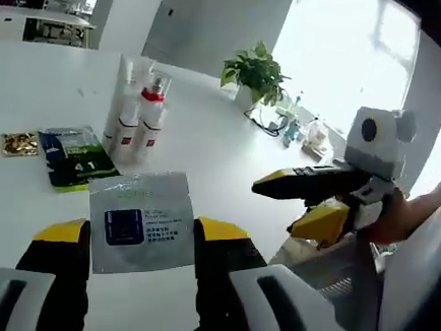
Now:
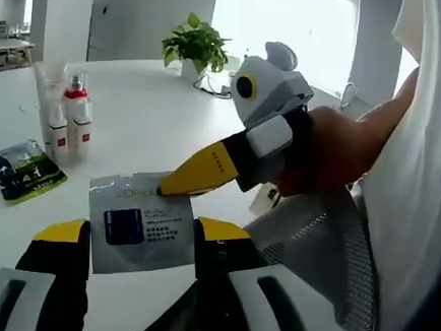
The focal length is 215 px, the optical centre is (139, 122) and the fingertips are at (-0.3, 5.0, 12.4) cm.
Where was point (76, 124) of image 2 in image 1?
[146, 127]
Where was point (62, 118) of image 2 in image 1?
[135, 117]
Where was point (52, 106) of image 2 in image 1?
[128, 102]
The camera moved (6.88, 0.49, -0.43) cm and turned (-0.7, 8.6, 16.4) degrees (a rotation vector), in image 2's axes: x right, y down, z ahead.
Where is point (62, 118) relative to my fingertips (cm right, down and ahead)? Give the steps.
Same point in image 1: (135, 117)
Lens distortion: too large to triangulate
Estimated depth ≈ 34.3 cm
Right of the camera ≈ -12.8 cm
Down from the camera ≈ -0.7 cm
Offset = (right, down, depth) - fingertips = (-12.8, -0.7, 34.3) - (-0.3, 5.0, 12.4) = (-12.5, -5.7, 21.9) cm
Would the fingertips close on that exact spot? no
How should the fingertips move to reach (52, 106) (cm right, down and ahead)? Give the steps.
Same point in image 1: (128, 102)
Lens distortion: too large to triangulate
Estimated depth ≈ 33.9 cm
Right of the camera ≈ -14.5 cm
Down from the camera ≈ -2.8 cm
Offset = (right, down, depth) - fingertips = (-14.5, -2.8, 33.9) - (-0.3, 5.0, 12.4) = (-14.2, -7.8, 21.5) cm
Would the fingertips close on that exact spot? no
